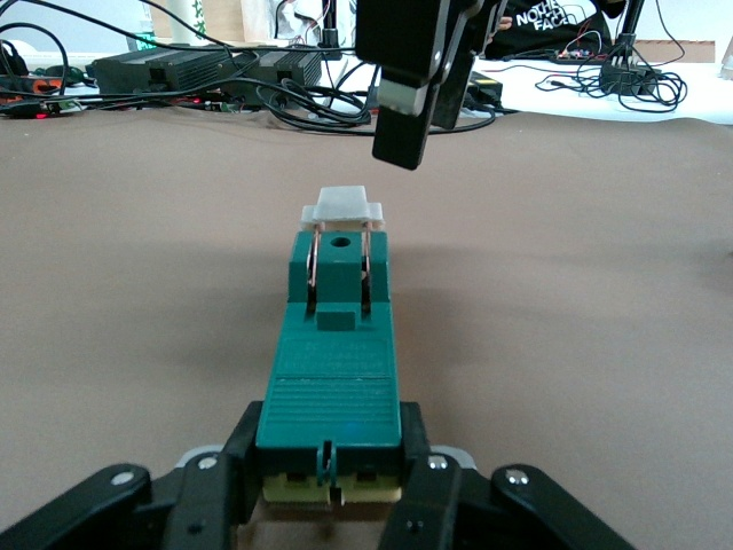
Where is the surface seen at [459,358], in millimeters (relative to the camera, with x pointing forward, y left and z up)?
(201, -41, -35)

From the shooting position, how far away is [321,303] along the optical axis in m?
0.178

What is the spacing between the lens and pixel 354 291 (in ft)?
0.586

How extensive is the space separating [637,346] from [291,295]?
0.532ft

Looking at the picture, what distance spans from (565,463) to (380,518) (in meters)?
0.069

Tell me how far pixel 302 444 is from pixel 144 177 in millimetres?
344

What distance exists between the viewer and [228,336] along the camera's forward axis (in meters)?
0.213

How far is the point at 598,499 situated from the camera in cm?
14.5

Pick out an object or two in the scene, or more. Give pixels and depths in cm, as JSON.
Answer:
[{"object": "block", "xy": [335, 367], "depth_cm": 15.2}]

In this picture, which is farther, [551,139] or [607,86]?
[607,86]

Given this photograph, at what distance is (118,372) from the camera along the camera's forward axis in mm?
192

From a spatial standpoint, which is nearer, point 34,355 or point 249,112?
point 34,355

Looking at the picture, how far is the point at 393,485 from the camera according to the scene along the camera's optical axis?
0.136 meters

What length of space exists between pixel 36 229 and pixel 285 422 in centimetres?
27.9

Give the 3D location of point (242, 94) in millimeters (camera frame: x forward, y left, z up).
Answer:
(592, 171, 249)

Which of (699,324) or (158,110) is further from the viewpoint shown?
(158,110)

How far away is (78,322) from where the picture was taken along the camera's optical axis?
0.220 metres

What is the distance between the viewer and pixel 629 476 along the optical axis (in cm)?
15.2
